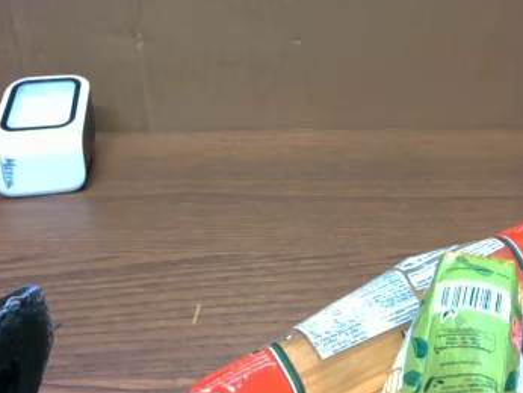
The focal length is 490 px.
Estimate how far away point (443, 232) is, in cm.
43.9
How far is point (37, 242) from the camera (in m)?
0.425
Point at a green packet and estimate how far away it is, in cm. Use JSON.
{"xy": [464, 333], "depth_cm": 22.0}
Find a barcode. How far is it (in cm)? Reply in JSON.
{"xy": [464, 295], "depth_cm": 23.8}
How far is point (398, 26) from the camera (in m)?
0.598
